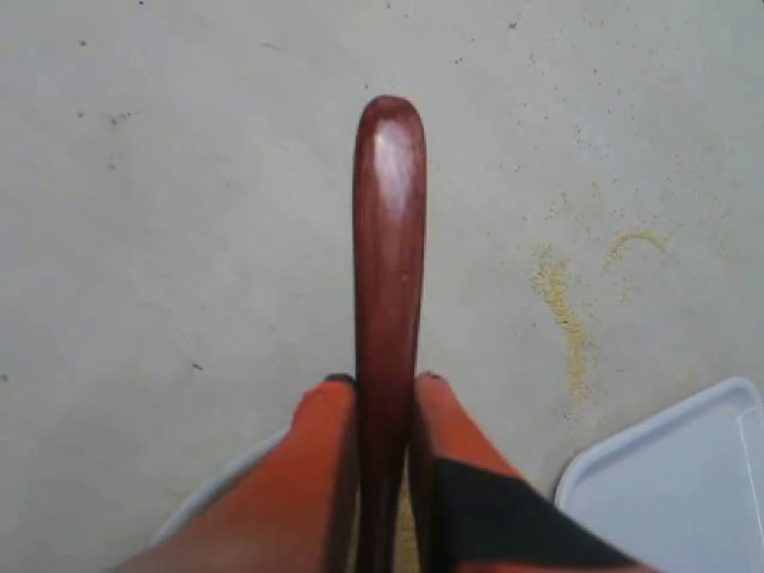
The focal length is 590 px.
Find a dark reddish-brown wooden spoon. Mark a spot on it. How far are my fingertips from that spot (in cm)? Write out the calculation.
Where the fingertips would meet: pixel (388, 417), depth ≈ 12.0 cm
Dark reddish-brown wooden spoon: pixel (390, 158), depth ≈ 9.5 cm
Ahead = object depth - fingertip depth = 9.5 - 12.0 = -2.5 cm
Right of the fingertips ≈ 0.0 cm
Down from the fingertips ≈ -4.8 cm
Straight-line distance = √(ahead² + right² + down²) = √((-2.5)² + 0.0² + (-4.8)²) = 5.4 cm
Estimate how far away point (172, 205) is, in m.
0.20
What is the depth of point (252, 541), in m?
0.06
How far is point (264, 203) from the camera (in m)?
0.21
